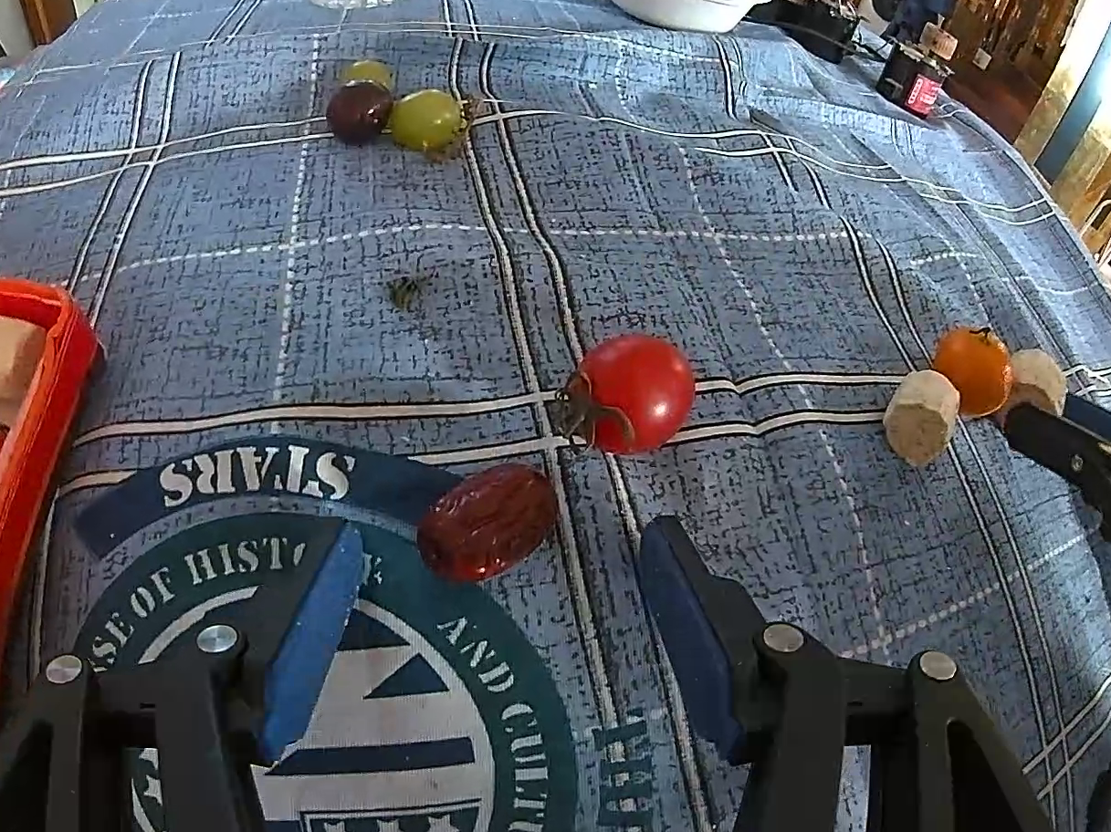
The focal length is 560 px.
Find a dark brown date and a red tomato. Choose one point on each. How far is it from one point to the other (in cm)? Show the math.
Dark brown date: pixel (499, 514), depth ~ 11.4 cm
Red tomato: pixel (631, 390), depth ~ 12.5 cm
Offset across the image ~ 3.9 cm
Depth offset = 12.5 - 11.4 = 1.1 cm
Distance = sqrt(offset across the image**2 + depth offset**2) = sqrt(3.9**2 + 1.1**2) = 4.1 cm
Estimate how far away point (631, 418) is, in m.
0.124
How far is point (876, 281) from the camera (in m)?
0.197
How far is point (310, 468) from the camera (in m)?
0.130
